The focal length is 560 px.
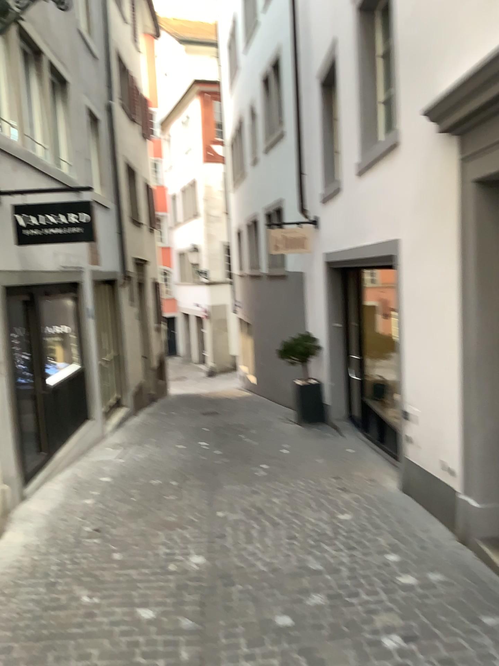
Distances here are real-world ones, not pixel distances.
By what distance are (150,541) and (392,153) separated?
3.64 metres

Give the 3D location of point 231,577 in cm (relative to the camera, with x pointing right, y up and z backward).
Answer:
(-12, -156, -352)

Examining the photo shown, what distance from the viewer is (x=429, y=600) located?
306 centimetres

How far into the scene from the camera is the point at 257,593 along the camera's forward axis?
3.29m

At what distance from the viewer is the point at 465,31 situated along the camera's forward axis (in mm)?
3316

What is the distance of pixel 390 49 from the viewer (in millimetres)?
4594

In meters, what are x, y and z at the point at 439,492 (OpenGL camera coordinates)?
(1.44, -1.23, -4.25)

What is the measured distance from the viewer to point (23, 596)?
3361 mm

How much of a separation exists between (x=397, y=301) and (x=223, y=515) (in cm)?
235

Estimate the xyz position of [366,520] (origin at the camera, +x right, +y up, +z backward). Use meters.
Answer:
(0.90, -1.47, -4.33)

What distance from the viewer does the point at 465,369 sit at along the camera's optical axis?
143 inches

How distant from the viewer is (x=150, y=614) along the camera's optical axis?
3.10m

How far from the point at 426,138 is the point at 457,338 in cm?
149

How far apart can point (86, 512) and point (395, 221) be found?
364cm

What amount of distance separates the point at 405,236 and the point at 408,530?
2247 mm

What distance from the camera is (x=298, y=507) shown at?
15.6 ft

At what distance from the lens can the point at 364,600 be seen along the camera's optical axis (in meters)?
3.11

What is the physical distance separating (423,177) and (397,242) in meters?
0.66
